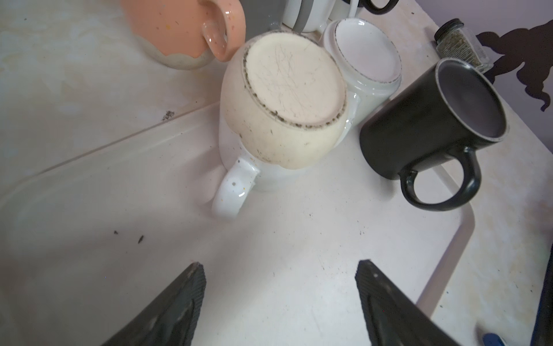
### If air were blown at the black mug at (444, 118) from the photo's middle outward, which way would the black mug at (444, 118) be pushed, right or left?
right

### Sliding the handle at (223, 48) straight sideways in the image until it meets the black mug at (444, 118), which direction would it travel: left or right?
right

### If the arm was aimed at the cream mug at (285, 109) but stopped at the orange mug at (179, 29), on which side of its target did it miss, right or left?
left

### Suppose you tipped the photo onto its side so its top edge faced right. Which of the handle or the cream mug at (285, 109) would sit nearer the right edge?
the handle

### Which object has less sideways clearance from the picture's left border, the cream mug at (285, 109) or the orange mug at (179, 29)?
the orange mug

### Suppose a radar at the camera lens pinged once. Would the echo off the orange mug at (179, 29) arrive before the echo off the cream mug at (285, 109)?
no

